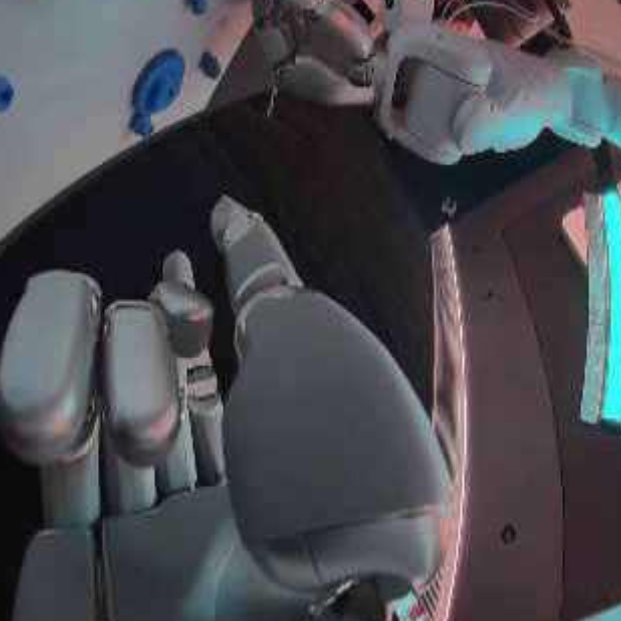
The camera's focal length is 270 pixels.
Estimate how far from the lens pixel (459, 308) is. That's 2.10m.
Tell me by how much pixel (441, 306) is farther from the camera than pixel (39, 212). Something like 1.87m.
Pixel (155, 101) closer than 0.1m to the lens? No.
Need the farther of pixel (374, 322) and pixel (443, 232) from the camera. Pixel (443, 232) is the farther one.
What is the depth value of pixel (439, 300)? 2.06m, roughly.
